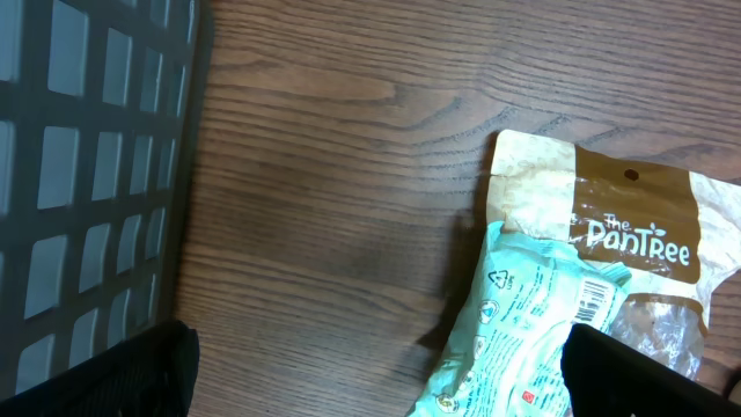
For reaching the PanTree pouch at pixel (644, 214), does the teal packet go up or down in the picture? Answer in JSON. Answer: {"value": "up"}
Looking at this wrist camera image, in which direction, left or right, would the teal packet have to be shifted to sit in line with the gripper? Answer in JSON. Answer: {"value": "left"}
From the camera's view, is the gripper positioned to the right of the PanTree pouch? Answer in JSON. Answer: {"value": false}
